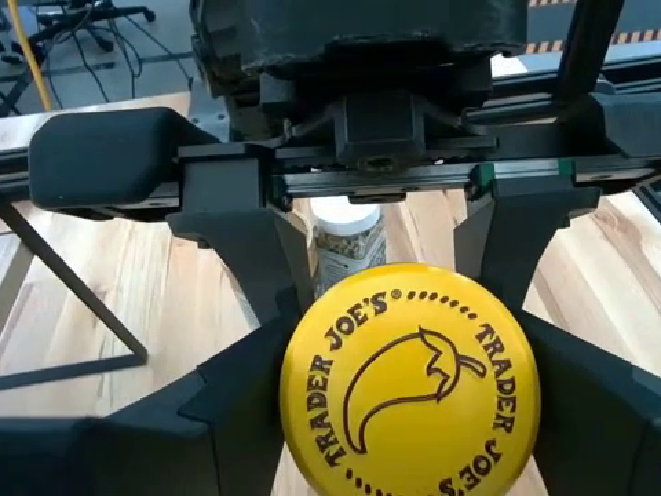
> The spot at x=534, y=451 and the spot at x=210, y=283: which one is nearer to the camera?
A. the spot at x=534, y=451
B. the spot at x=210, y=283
A
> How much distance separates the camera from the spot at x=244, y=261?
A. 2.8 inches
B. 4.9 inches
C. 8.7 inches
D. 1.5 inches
B
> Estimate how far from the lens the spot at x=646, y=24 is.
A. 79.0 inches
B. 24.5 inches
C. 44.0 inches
A
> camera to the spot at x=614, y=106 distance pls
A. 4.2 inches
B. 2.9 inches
A
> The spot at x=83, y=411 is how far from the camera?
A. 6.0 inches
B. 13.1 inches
B
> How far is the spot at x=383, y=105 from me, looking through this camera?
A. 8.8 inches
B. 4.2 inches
B
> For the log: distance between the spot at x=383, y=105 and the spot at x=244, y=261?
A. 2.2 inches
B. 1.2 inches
A
